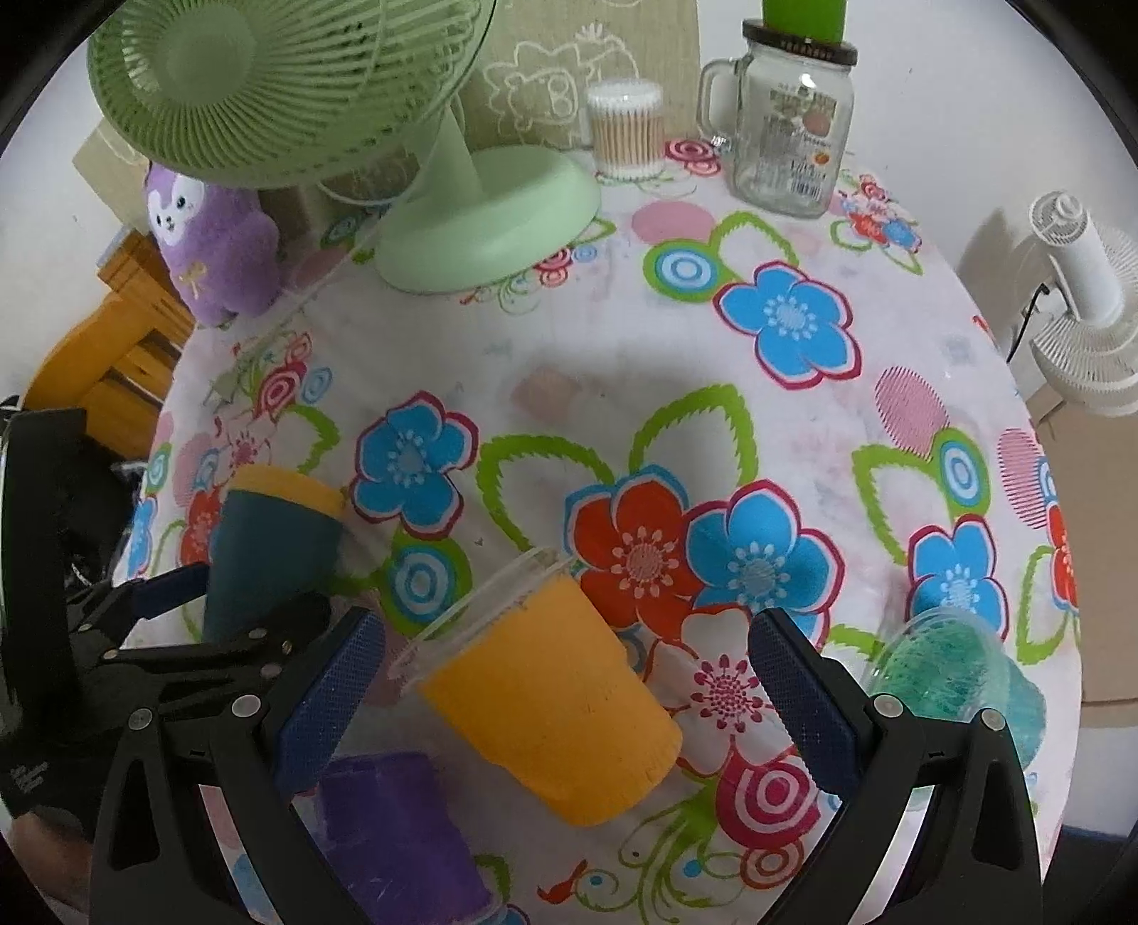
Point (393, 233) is 20 mm above the table.
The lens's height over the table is 182 mm.
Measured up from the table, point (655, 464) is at 0 mm.
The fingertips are 50 mm off the table.
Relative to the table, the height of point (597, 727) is 54 mm.
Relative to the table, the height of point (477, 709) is 63 mm.
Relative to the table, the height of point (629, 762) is 50 mm.
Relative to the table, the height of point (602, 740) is 53 mm.
